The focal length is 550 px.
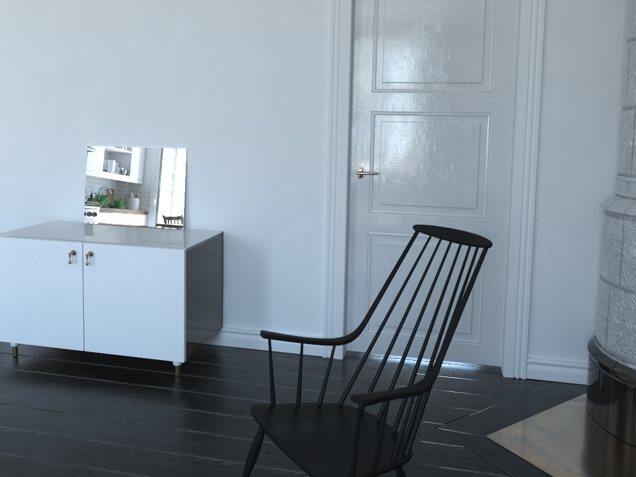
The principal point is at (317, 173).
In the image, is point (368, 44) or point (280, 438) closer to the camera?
point (280, 438)

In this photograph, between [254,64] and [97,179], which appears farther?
[97,179]

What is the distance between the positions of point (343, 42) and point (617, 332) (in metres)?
2.03

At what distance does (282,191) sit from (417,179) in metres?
0.81

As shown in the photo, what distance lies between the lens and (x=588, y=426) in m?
2.59

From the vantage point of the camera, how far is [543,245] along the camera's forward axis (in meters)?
3.03

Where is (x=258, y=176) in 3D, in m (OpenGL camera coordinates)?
(-0.37, -0.02, -3.35)

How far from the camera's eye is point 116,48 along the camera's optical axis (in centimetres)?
349

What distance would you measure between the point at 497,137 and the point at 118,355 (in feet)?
8.44

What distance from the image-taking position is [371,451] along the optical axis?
1.75 metres

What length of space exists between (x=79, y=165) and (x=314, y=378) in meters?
2.03

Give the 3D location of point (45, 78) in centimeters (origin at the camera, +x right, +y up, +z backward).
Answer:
(-180, 62, -361)

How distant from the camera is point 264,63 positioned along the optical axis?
329 centimetres

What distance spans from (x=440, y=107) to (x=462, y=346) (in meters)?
1.41

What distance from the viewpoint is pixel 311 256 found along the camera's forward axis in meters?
3.32

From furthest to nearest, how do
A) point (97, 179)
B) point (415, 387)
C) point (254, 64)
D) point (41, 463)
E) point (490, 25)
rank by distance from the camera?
1. point (97, 179)
2. point (254, 64)
3. point (490, 25)
4. point (41, 463)
5. point (415, 387)

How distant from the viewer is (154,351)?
295 centimetres

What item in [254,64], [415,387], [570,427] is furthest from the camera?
[254,64]

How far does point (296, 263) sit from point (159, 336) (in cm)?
89

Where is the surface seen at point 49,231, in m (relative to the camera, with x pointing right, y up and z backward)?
(-2.62, -0.57, -5.35)

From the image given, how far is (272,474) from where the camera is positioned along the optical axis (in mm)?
2183

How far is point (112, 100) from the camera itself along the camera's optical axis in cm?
352
